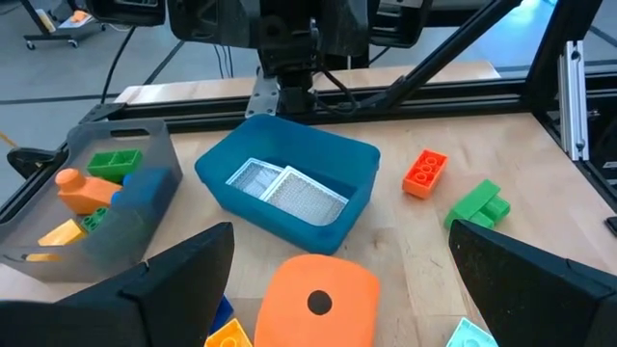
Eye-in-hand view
<question>To line the orange dotted foam die at (318, 299) up horizontally with the red-orange brick at (424, 172) in the image, which way should it not slide, right or left? Format: JSON</question>
<answer>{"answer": "left"}</answer>
<question>After releasing the red-orange brick at (424, 172), which way in the camera image should the wrist move to get to the orange dotted foam die at (318, 299), left or right? Format: JSON</question>
<answer>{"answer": "left"}</answer>
<question>Sorting items by how far they are from the camera, closest first, does the orange dotted foam die at (318, 299) come after the red-orange brick at (424, 172)? Format: JSON</question>
<answer>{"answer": "no"}</answer>
<question>Reading the photo row by row from the top, which of the orange dotted foam die at (318, 299) or the red-orange brick at (424, 172) would you reach first? Format: JSON</question>
<answer>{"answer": "the red-orange brick"}</answer>
<question>Pulled directly away from the camera, would the orange dotted foam die at (318, 299) lead the way ahead of the red-orange brick at (424, 172)? Format: JSON</question>
<answer>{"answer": "no"}</answer>
